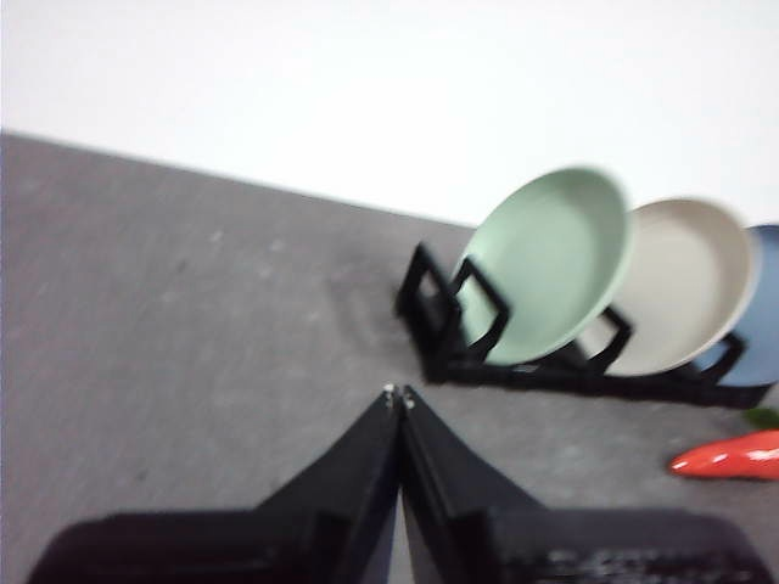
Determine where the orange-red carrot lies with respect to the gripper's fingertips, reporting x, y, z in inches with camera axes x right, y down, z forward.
(11.0, 4.4, 13.1)
